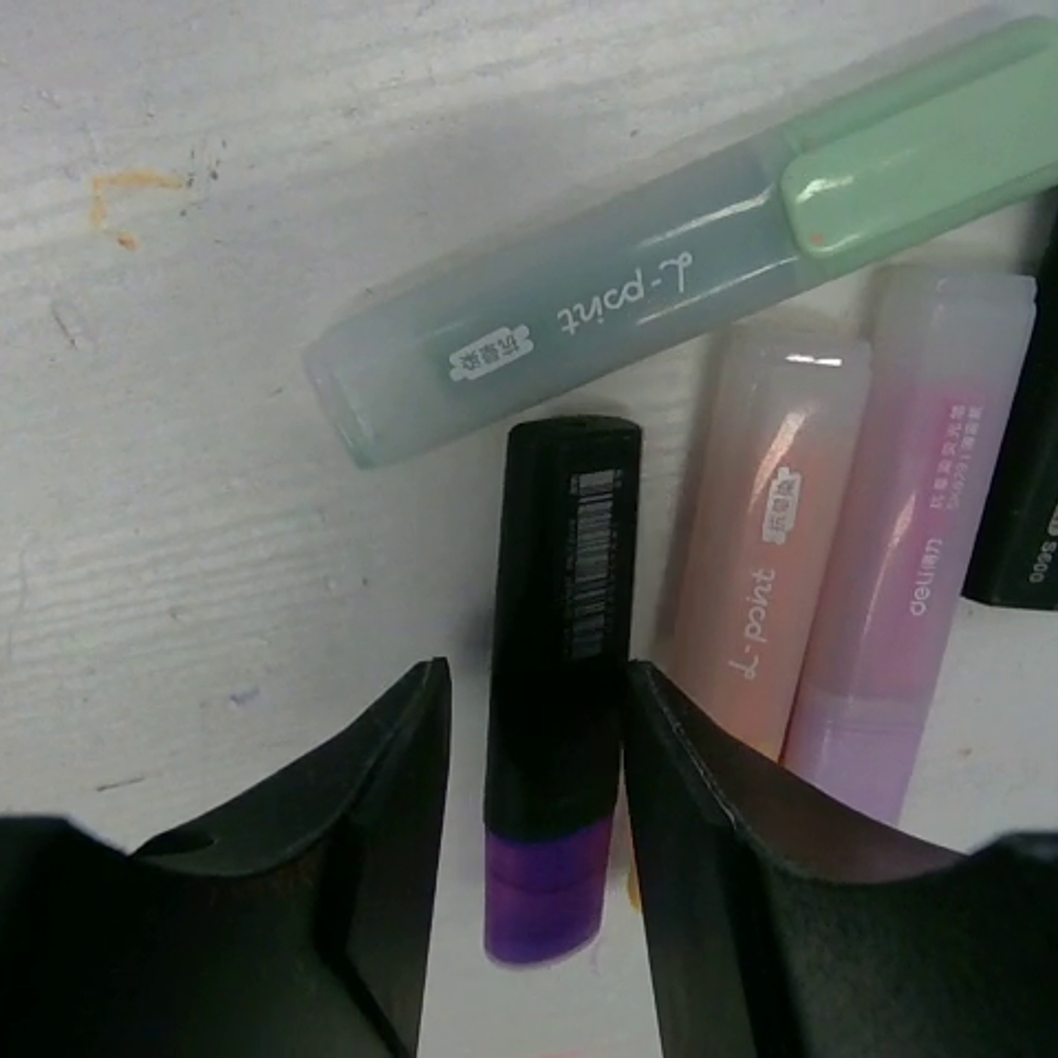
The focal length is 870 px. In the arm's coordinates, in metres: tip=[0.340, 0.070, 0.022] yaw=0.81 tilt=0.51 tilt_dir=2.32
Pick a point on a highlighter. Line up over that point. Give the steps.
Highlighter: pixel (973, 131)
Where the gripper would land: (534, 646)
Offset right in the picture ≈ 0.060 m
Offset up in the picture ≈ 0.081 m
Picture right, in the arm's axes = (cos(yaw), sin(yaw)) = (cos(0.81), sin(0.81)) = (0.689, 0.724)
Picture up, in the arm's axes = (-sin(yaw), cos(yaw)) = (-0.724, 0.689)
Move = offset right × picture right + offset up × picture up = 0.060 × (0.689, 0.724) + 0.081 × (-0.724, 0.689) = (-0.017, 0.099) m
New position = tip + move = (0.340, 0.070) + (-0.017, 0.099) = (0.323, 0.169) m
Distance to move = √((-0.017)² + 0.099²) = 0.100 m
Lined up already (within 0.02 m)? 0.100 ≥ 0.02, so no
